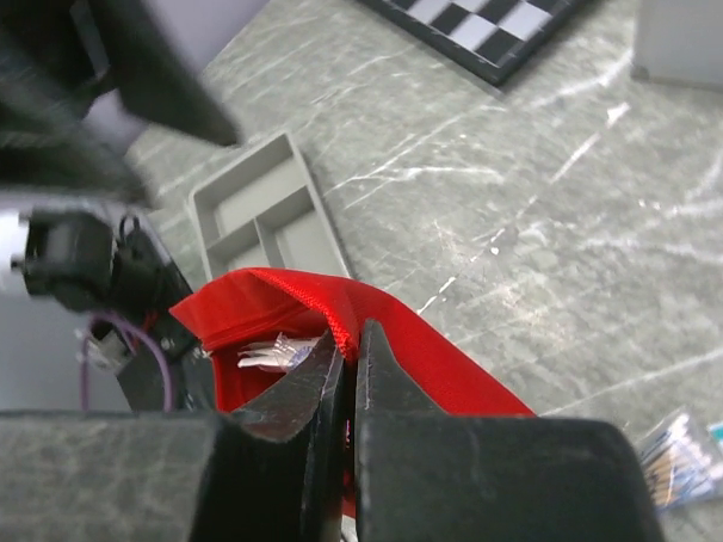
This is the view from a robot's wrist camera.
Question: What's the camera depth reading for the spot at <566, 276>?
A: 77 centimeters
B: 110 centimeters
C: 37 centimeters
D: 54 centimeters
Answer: C: 37 centimeters

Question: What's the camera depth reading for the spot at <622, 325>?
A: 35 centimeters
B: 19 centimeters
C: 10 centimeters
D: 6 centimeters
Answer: A: 35 centimeters

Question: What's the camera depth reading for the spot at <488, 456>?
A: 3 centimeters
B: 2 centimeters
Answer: A: 3 centimeters

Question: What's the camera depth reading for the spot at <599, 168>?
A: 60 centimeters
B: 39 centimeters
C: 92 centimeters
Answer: B: 39 centimeters

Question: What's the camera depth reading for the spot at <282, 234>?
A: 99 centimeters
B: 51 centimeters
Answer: B: 51 centimeters

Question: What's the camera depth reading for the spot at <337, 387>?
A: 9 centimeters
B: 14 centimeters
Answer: A: 9 centimeters

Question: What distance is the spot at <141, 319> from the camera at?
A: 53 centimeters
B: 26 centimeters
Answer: A: 53 centimeters

